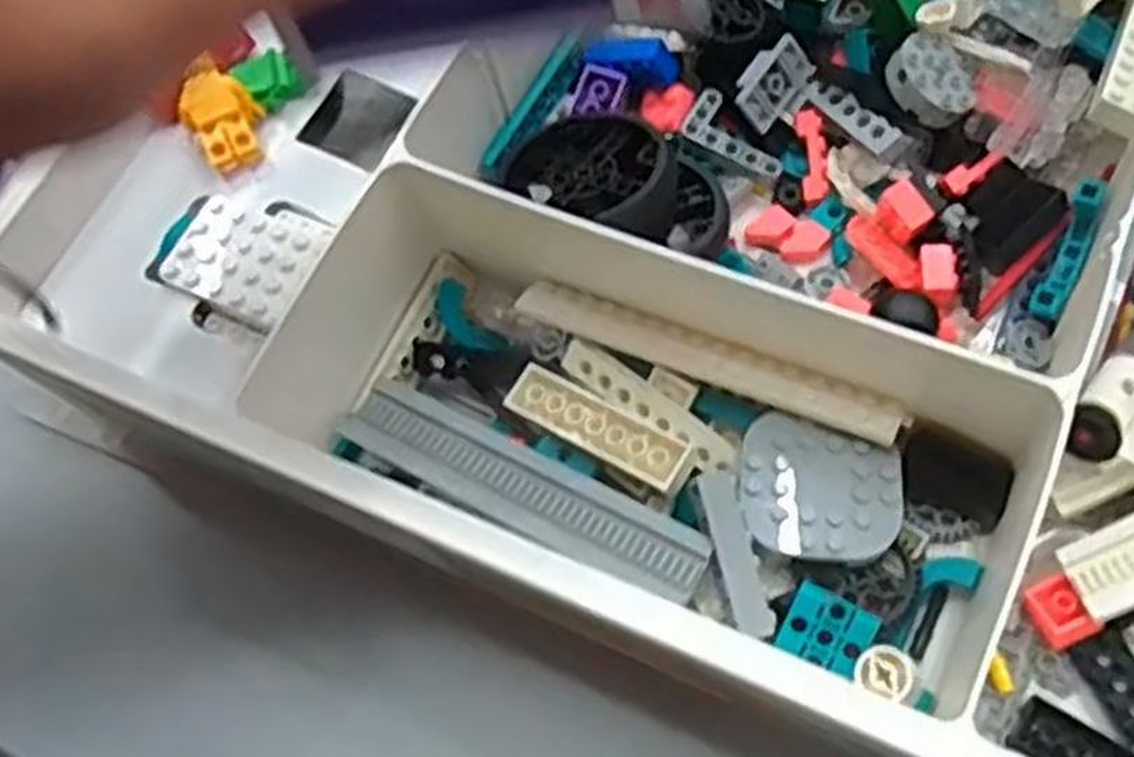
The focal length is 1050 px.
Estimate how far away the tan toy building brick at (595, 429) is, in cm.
32.7
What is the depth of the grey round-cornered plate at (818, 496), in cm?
30.8
